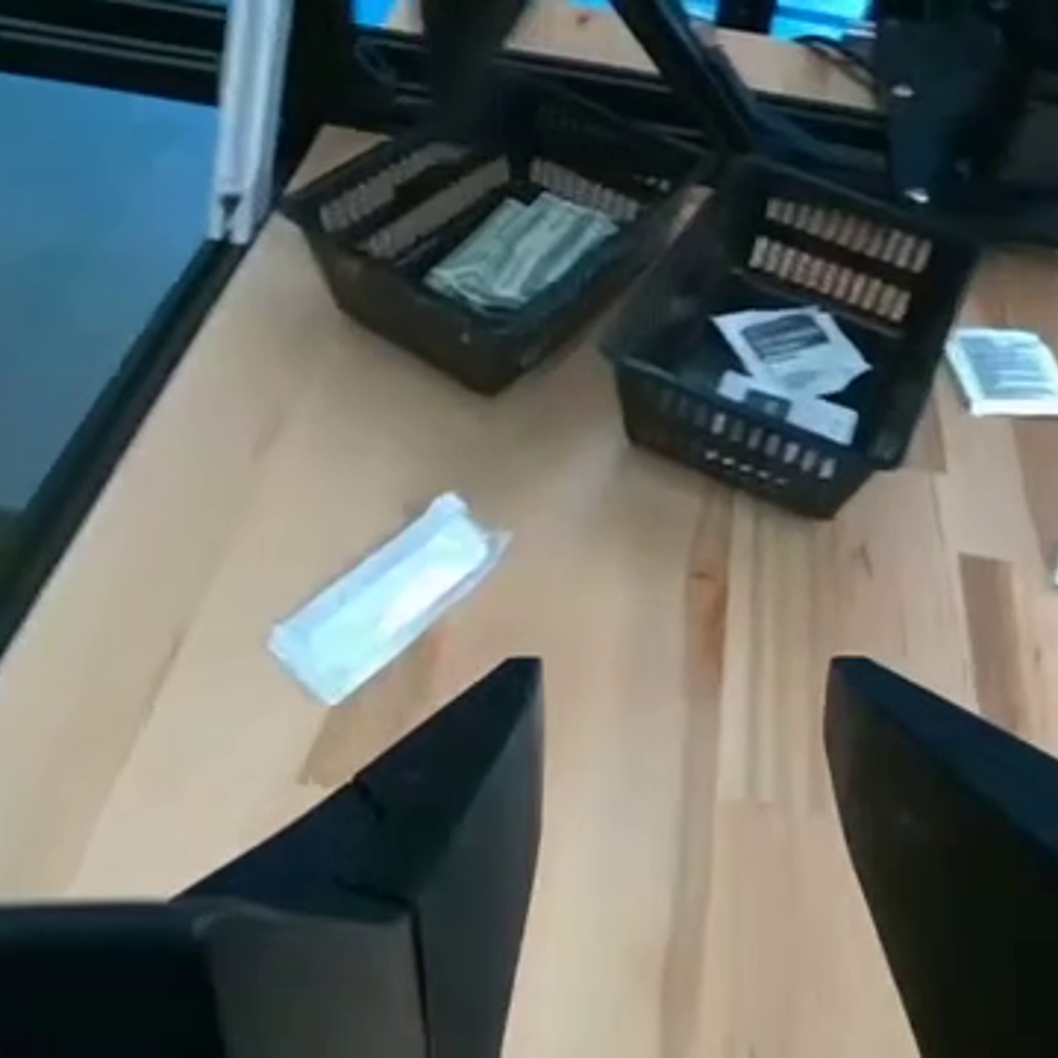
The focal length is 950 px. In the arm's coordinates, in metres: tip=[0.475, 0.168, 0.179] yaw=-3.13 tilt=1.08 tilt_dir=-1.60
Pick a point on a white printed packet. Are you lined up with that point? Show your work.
White printed packet: at (365, 618)
Where the gripper would land if lowered straight down: below the image
Error right in the image ≈ -0.082 m
Error up in the image ≈ 0.132 m
Image right, in the arm's axes = (cos(yaw), sin(yaw)) = (cos(-3.13), sin(-3.13)) = (-1.000, -0.012)
Image up, in the arm's axes = (-sin(yaw), cos(yaw)) = (0.012, -1.000)
Move = error right × image right + error up × image up = -0.082 × (-1.000, -0.012) + 0.132 × (0.012, -1.000) = (0.084, -0.131) m
Goal = tip + move = (0.475, 0.168) + (0.084, -0.131) = (0.559, 0.037) m
Distance to move = √(0.084² + (-0.131)²) = 0.156 m
Lined up (within 0.02 m)? 0.156 ≥ 0.02, so no
